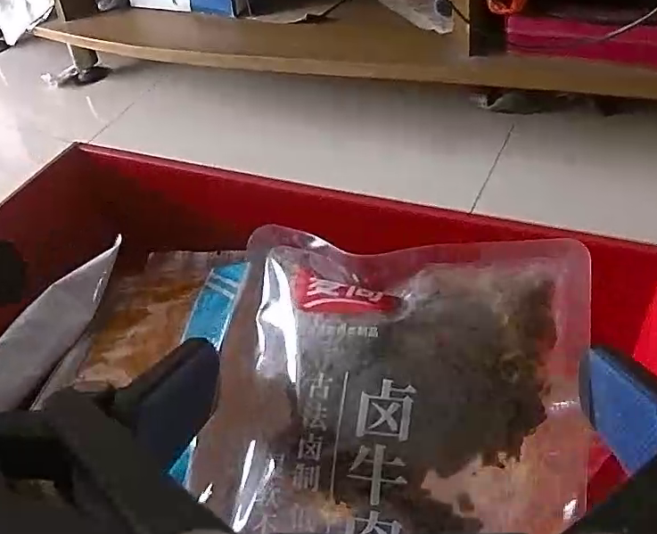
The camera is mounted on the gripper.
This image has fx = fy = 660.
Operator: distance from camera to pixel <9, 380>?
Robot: about 0.229 m
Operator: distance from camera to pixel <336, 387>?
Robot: about 0.130 m
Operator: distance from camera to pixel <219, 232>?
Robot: about 0.295 m
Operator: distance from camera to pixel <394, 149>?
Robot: about 0.817 m
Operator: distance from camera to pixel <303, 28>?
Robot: about 0.844 m
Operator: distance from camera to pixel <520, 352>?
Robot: about 0.128 m
